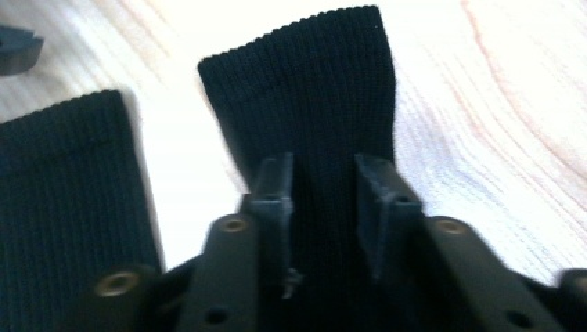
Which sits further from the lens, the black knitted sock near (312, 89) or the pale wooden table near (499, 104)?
the pale wooden table
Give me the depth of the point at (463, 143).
roughly 11.6 cm
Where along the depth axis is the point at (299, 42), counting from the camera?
roughly 9.7 cm
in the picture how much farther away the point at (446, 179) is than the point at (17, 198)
roughly 2.4 cm
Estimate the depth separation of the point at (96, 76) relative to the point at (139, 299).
roughly 6.3 cm
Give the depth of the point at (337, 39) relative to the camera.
roughly 9.7 cm
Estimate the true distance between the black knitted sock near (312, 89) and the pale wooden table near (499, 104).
roughly 7.8 cm
